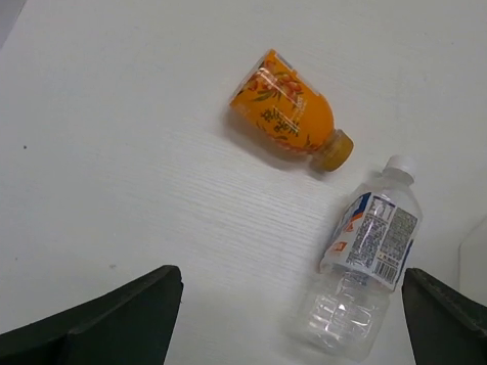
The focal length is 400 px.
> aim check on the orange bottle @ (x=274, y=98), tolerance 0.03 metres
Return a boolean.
False
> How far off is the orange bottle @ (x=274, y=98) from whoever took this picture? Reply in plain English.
The depth is 0.334 metres.
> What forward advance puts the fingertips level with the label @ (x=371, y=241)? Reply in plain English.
About 0.129 metres, forward only.
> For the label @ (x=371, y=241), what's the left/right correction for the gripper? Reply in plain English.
It comes to 0.062 metres to the right.
